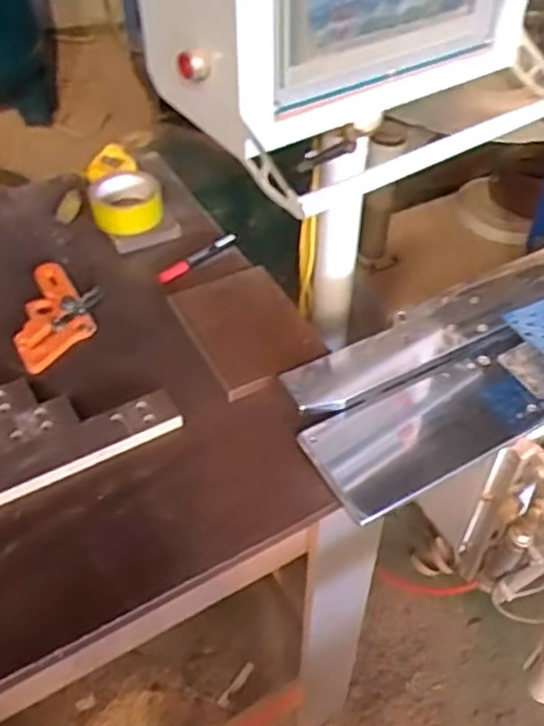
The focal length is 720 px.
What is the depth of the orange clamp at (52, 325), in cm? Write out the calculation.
Endpoints: (61, 264), (28, 374)
Real size ≈ 14.7 cm
Size in the image = √((61 - 28)² + (374 - 264)²) = 115 px
Depth = focal length × real size / size in the image = 720 × 14.7 / 115 = 92.0 cm
